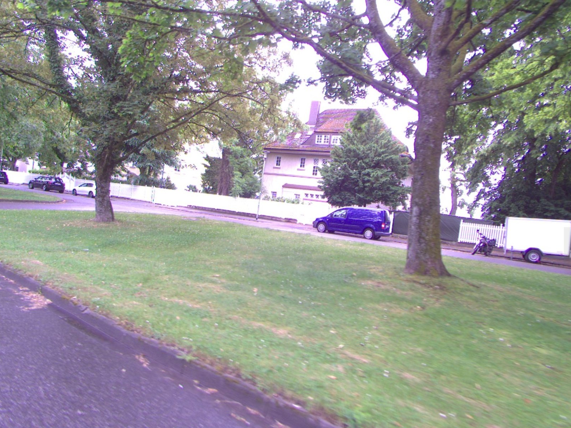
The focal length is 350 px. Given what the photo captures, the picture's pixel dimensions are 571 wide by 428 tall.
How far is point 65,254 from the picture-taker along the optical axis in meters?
7.43

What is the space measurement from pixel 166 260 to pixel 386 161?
1997 cm

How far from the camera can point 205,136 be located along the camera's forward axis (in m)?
18.7

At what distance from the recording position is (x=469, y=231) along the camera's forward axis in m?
21.9

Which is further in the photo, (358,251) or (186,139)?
(186,139)

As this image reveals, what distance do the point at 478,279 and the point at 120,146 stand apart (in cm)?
1125

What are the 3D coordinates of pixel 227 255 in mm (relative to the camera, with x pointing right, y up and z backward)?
(-1487, -1038, -9184)

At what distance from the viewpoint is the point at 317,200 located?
3502cm

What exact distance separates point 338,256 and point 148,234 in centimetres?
623

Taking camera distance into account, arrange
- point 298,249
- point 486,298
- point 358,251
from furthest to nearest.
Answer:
point 358,251 > point 298,249 > point 486,298

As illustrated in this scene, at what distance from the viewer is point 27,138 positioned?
19509 mm

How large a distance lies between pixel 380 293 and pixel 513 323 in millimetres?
2019

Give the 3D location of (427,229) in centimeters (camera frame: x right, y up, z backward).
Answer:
(292, -31, -713)

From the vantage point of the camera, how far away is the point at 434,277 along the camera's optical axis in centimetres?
701

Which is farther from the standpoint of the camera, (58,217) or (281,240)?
(58,217)

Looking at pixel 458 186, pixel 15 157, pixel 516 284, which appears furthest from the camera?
pixel 15 157

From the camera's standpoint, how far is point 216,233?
13393 millimetres

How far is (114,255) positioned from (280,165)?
3029 centimetres

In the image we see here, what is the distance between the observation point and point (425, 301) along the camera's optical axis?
583 centimetres

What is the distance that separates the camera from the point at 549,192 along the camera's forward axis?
2177 cm

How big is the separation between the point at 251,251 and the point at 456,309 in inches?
220

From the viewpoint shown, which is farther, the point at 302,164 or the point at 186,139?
the point at 302,164

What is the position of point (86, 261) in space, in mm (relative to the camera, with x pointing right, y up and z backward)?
(-3857, -903, -6937)
